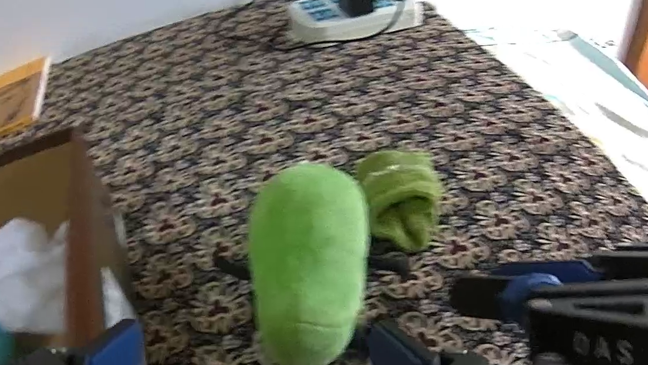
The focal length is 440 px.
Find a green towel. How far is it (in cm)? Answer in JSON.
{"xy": [400, 200], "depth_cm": 29.2}
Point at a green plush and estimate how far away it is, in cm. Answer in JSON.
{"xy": [308, 268], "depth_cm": 23.7}
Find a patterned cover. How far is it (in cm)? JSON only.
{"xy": [512, 159], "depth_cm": 35.2}
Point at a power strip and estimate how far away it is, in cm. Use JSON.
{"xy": [352, 24], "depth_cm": 49.3}
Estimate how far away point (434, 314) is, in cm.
27.3
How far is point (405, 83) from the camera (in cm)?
44.4
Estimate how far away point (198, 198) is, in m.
0.367
